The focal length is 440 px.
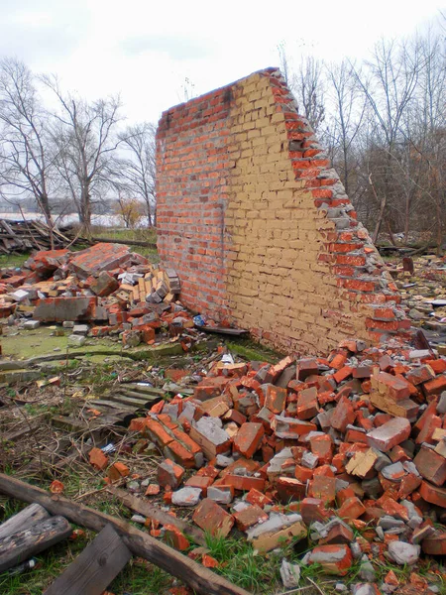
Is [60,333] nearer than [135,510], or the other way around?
[135,510]

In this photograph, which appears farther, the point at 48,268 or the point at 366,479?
the point at 48,268

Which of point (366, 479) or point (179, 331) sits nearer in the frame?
point (366, 479)

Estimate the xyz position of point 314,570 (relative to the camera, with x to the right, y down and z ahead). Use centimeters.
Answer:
(44, 131, 211)

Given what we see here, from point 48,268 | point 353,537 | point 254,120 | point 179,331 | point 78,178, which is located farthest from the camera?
point 78,178

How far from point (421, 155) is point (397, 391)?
13.2 meters

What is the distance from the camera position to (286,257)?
4590mm

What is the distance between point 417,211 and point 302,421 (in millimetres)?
14662

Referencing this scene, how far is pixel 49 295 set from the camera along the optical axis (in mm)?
7395

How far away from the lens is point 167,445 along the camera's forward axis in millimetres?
3180

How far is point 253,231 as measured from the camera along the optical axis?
16.4 feet

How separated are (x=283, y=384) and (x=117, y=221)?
26933 millimetres

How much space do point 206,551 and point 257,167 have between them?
3.79 meters

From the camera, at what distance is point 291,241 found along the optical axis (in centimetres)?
449

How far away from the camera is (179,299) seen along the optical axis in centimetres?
671

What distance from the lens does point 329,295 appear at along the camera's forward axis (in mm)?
4125

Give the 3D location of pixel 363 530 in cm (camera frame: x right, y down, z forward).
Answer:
(73, 121, 229)

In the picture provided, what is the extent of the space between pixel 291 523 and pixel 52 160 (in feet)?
73.5

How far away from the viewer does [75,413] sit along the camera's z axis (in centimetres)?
385

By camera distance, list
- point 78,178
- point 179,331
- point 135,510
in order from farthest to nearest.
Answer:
1. point 78,178
2. point 179,331
3. point 135,510

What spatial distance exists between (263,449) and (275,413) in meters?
0.30

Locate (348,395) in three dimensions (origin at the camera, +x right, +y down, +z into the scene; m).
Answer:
(0.89, 0.69, 3.12)

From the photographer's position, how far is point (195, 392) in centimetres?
396
